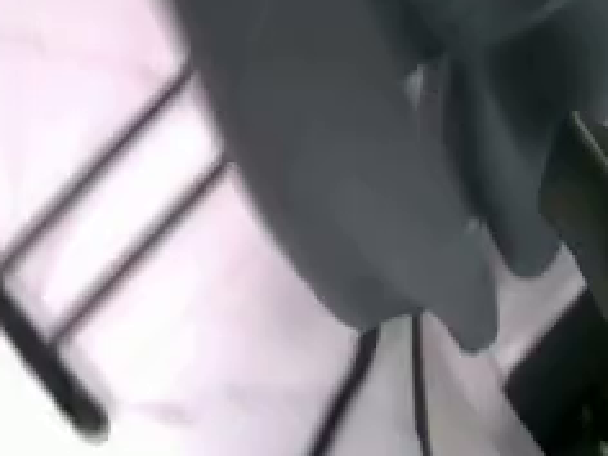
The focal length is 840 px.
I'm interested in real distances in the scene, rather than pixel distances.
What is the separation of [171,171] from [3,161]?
27.7 centimetres

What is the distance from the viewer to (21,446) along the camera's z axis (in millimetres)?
1091

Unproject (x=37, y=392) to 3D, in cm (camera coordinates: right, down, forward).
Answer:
(-36.2, 22.4, 110.8)

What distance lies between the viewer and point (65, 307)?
1.132 meters

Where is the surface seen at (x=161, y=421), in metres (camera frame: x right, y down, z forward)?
(-0.185, 0.245, 1.068)

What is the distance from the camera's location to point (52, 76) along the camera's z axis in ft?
4.090

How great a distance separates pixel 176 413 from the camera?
106.8cm

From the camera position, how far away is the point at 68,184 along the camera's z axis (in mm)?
1186

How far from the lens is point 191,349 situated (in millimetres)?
1088

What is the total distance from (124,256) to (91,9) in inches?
16.30

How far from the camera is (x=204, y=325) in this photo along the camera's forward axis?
1091mm

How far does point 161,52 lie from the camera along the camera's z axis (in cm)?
121.5

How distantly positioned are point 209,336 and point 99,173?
0.955 ft

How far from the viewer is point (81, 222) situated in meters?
1.165

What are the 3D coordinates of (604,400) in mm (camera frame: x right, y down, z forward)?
(246, 143, 767)

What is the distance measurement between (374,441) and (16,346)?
474 millimetres
